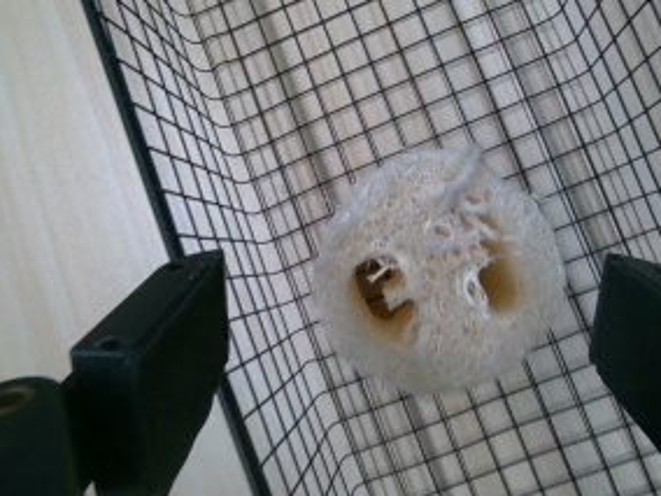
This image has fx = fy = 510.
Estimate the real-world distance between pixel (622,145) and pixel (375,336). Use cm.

Roughly 12.8cm.

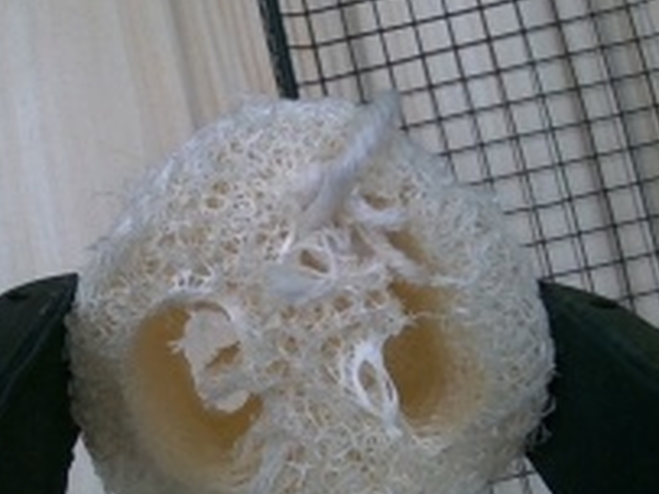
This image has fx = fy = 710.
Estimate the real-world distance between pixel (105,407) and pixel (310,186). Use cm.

Roughly 3.5cm.

